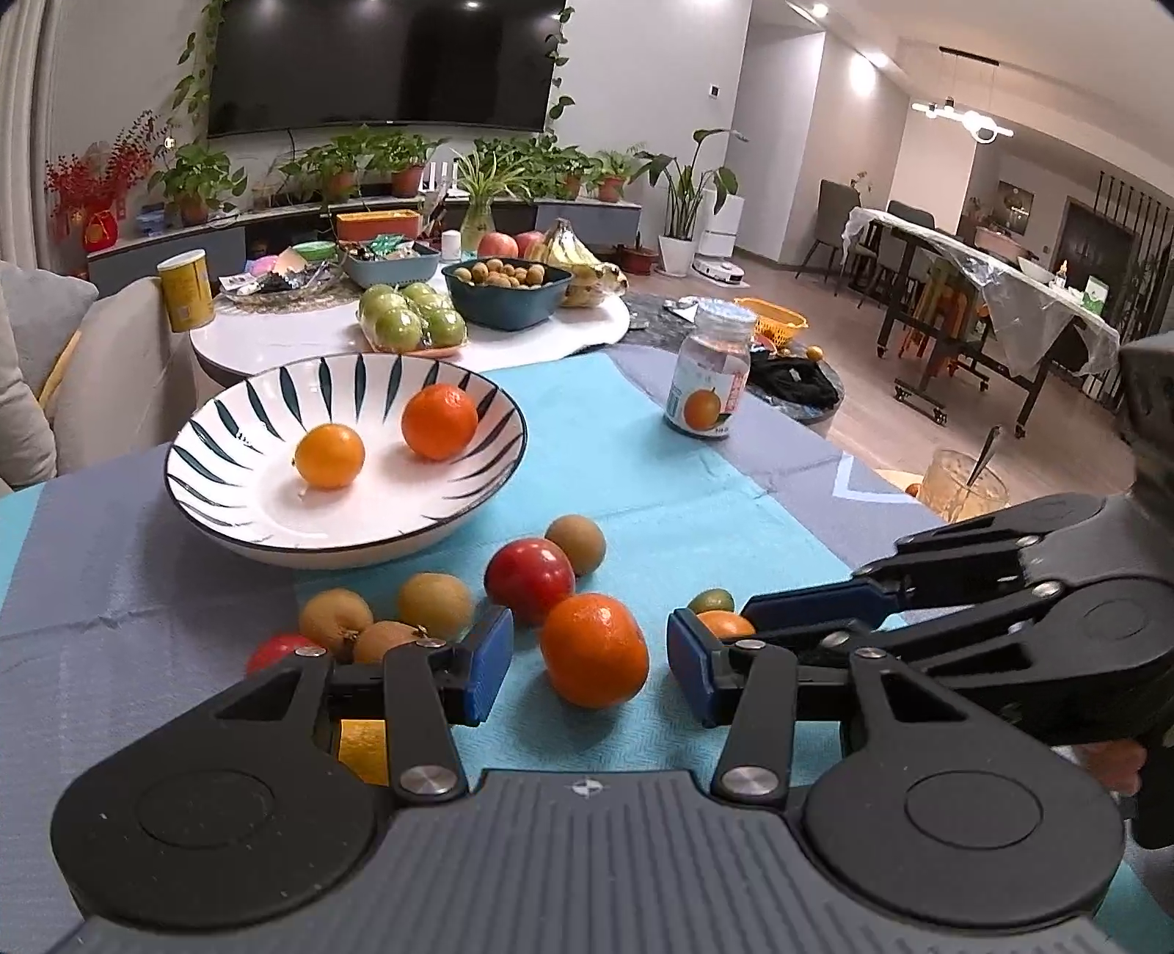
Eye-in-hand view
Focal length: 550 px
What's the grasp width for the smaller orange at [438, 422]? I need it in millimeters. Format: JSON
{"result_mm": 40}
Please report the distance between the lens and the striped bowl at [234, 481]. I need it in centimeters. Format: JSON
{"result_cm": 23.6}
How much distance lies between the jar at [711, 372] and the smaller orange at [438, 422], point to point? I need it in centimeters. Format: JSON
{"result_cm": 17.1}
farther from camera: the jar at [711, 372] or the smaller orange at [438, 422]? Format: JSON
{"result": "jar"}
